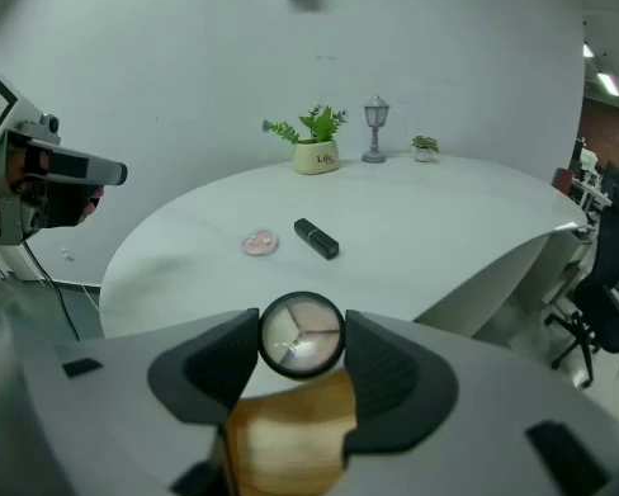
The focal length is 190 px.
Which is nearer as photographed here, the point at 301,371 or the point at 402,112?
the point at 301,371

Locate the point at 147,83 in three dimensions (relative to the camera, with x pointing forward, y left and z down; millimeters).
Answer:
(370, 540, -523)

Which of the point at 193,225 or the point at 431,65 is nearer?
the point at 193,225

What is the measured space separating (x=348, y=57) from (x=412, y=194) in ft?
1.54

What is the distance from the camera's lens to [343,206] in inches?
13.17

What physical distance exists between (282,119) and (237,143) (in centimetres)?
16.8

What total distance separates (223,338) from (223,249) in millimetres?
214

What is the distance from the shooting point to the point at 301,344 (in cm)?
10.3

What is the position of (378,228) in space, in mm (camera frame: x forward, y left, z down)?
(278, -103, -27)

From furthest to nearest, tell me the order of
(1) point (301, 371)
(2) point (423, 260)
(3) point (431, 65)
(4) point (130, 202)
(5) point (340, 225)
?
(4) point (130, 202) → (3) point (431, 65) → (5) point (340, 225) → (2) point (423, 260) → (1) point (301, 371)

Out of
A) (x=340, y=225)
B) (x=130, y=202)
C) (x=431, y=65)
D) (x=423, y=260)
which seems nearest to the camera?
(x=423, y=260)

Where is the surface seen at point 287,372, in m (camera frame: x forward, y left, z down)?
(0.095, 0.011, 0.066)

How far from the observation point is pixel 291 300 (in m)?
0.11

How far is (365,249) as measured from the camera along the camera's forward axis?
0.809 ft

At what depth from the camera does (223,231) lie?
0.30 metres

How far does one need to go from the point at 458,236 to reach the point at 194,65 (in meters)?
0.79

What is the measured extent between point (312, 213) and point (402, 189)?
21.0 centimetres

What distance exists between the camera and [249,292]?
20.7cm

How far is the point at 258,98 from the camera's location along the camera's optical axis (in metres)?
0.46

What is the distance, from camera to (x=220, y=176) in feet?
2.01

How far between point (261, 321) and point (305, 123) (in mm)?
473

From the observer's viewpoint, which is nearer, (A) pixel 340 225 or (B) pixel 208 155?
(A) pixel 340 225

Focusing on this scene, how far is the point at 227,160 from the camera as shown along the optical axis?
579mm
